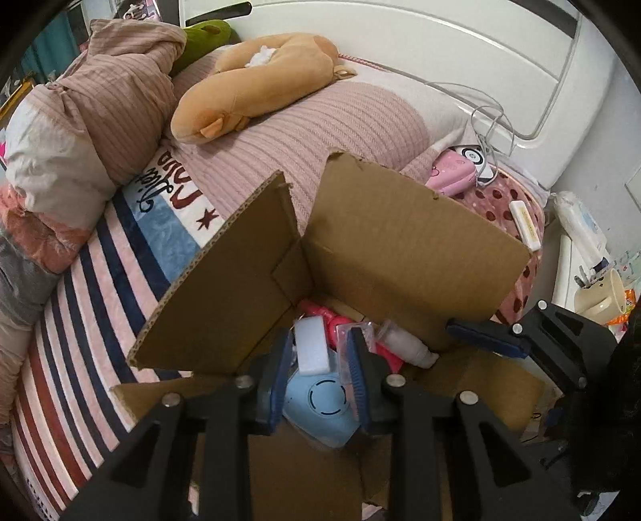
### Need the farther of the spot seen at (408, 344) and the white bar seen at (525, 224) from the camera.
the white bar

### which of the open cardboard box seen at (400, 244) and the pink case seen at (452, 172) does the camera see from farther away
the pink case

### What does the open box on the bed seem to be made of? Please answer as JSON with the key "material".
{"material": "cardboard"}

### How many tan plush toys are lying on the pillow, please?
Just one

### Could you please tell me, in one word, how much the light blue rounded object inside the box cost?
Unknown

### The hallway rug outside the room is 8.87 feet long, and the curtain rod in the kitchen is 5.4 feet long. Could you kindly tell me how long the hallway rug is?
The hallway rug is 8.87 feet long.

